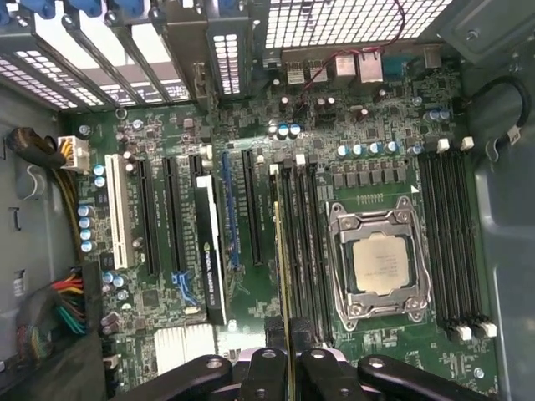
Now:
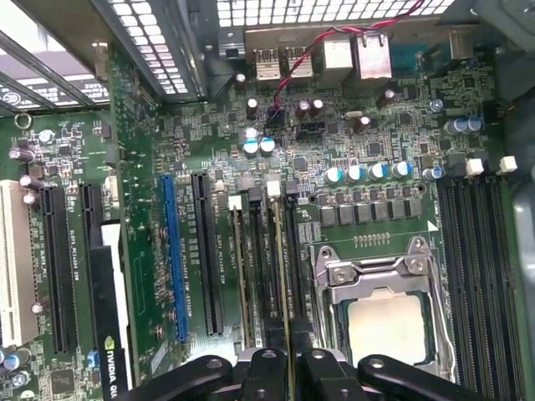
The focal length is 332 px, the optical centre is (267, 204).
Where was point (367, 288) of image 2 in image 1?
[366, 232]
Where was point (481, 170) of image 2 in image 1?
[448, 146]
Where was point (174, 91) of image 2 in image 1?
[230, 92]
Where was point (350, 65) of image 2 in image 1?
[354, 73]
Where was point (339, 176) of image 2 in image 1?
[346, 152]
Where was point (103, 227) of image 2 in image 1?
[197, 178]
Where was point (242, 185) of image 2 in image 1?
[276, 159]
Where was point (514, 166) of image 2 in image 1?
[472, 144]
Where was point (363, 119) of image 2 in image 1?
[363, 111]
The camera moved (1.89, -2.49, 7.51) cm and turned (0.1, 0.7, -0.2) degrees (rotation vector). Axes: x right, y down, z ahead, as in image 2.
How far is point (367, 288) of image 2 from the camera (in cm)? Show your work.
Same point in image 1: (366, 232)
Lens distortion: small
Without the rotation = (366, 232) rotated by (-0.1, -0.7, 0.2) degrees = (362, 233)
Disparity in y = 233 - 288 = -55 px
Pixels from centre = 233 - 204 = 29 px
Depth = (focal length * move down - pixels from centre * move ahead) / disparity = (332 * (-2.49) - 29 * 7.51) / (-55) = (-826.68 - 217.79) / (-55) = -1044.47 / (-55) = 19.0 cm
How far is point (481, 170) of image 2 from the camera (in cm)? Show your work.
Same point in image 1: (448, 146)
Lens distortion: small
Without the rotation = (448, 146) rotated by (-0.1, -0.7, 0.2) degrees = (443, 148)
Disparity in x = 443 - 481 = -38 px
Pixels from centre = 443 - 267 = 176 px
Depth = (focal length * move right - pixels from centre * move ahead) / disparity = (332 * 1.89 - 176 * 7.51) / (-38) = (627.48 - 1321.76) / (-38) = -694.28 / (-38) = 18.3 cm
